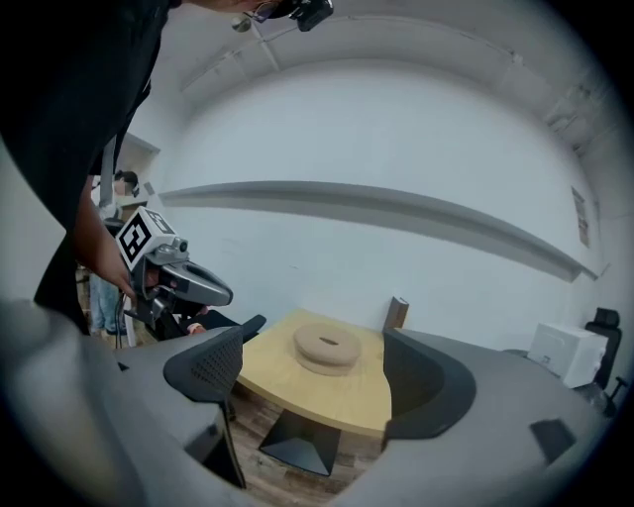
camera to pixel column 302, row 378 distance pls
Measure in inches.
roughly 13.9 inches

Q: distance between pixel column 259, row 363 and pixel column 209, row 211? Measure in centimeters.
roughly 138.6 centimeters

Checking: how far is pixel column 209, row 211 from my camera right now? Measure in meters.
roughly 1.204 meters

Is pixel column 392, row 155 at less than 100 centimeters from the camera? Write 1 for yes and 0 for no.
1

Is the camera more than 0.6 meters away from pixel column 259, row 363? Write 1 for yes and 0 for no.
0

